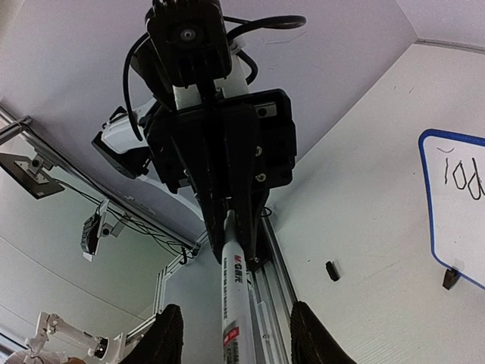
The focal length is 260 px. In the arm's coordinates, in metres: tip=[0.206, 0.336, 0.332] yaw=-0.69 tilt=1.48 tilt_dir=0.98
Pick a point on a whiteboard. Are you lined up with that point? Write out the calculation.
Whiteboard: pixel (448, 227)
Where the gripper would land if it went straight down: below the picture
Gap right in the picture ≈ 0.116 m
Gap up in the picture ≈ 0.115 m
Picture right, in the arm's axes = (cos(yaw), sin(yaw)) = (cos(-0.69), sin(-0.69)) = (0.771, -0.637)
Picture up, in the arm's axes = (-sin(yaw), cos(yaw)) = (0.637, 0.771)
Move = gap right * picture right + gap up * picture up = 0.116 * (0.771, -0.637) + 0.115 * (0.637, 0.771) = (0.163, 0.015) m
Goal = tip + move = (0.206, 0.336) + (0.163, 0.015) = (0.369, 0.351) m
Distance to move = sqrt(0.163^2 + 0.015^2) = 0.164 m
Lined up (within 0.02 m)? 0.164 >= 0.02, so no
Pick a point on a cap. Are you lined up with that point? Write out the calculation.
Cap: pixel (330, 271)
Where the gripper would land if it went straight down: below the picture
Gap right in the picture ≈ -0.087 m
Gap up in the picture ≈ 0.229 m
Picture right, in the arm's axes = (cos(yaw), sin(yaw)) = (cos(-0.69), sin(-0.69)) = (0.771, -0.637)
Picture up, in the arm's axes = (-sin(yaw), cos(yaw)) = (0.637, 0.771)
Move = gap right * picture right + gap up * picture up = -0.087 * (0.771, -0.637) + 0.229 * (0.637, 0.771) = (0.079, 0.232) m
Goal = tip + move = (0.206, 0.336) + (0.079, 0.232) = (0.285, 0.568) m
Distance to move = sqrt(0.079^2 + 0.232^2) = 0.245 m
Lined up (within 0.02 m)? 0.245 >= 0.02, so no
